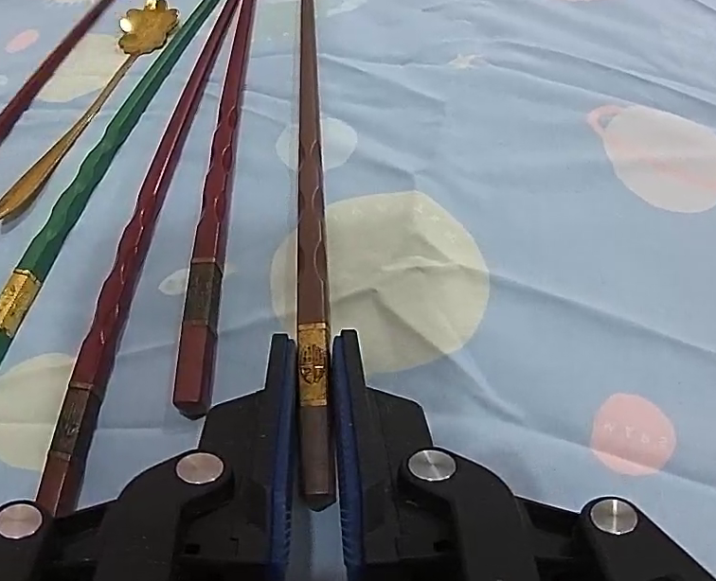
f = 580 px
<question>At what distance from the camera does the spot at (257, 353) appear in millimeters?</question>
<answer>roughly 135 mm</answer>
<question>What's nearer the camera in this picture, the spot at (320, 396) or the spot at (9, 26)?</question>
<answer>the spot at (320, 396)</answer>
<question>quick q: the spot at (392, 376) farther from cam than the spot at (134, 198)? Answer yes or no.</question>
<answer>no</answer>
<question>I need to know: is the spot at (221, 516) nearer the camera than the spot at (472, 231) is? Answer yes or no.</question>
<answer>yes</answer>
